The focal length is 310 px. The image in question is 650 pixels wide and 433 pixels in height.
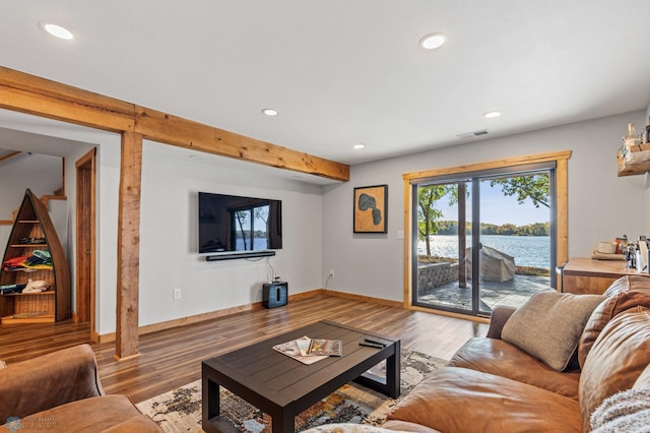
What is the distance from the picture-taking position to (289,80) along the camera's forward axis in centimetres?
241

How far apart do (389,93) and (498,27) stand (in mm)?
954

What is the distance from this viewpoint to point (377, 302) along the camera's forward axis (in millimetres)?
5031

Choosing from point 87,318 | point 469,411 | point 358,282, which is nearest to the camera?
point 469,411

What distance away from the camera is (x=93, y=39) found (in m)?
1.87

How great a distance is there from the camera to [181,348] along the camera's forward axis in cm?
316

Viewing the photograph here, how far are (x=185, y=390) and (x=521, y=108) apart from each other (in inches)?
149

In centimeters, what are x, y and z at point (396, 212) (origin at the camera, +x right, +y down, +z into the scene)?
(113, -6, 489)

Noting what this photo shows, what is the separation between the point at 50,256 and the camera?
4059 millimetres

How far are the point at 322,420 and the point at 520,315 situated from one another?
1.41 meters

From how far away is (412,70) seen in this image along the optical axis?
7.42ft

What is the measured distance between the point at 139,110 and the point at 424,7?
2.55m

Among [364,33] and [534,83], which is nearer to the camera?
[364,33]

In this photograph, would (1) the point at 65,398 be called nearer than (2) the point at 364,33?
Yes

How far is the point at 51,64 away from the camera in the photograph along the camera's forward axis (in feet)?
7.04

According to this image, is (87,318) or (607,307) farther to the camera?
(87,318)

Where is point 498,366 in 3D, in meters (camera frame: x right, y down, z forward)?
(0.93, 0.80, 1.65)

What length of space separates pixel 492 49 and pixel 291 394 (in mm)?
2355

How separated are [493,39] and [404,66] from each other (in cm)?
56

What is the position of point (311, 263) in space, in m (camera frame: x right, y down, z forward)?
(-0.26, 0.88, 5.77)

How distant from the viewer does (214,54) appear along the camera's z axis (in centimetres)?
205

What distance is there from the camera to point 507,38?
1879 mm

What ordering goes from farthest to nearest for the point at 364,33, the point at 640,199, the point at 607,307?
the point at 640,199 > the point at 364,33 > the point at 607,307
